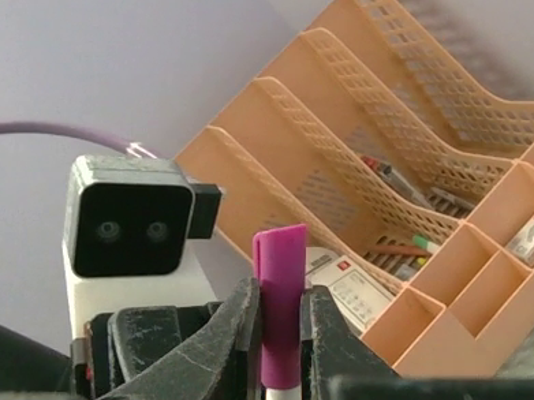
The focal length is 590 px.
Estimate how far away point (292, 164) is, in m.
0.74
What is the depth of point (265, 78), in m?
0.69
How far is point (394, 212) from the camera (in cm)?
71.9
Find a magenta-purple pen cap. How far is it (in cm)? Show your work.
Pixel: (277, 243)
Edges: (279, 228), (279, 388)
Size in pixels = 388 - 228 = 160 px
Actual size ≈ 4.0 cm
Distance from the camera = focal length · actual size / size in pixels = 590 · 4.0 / 160 = 14.8 cm
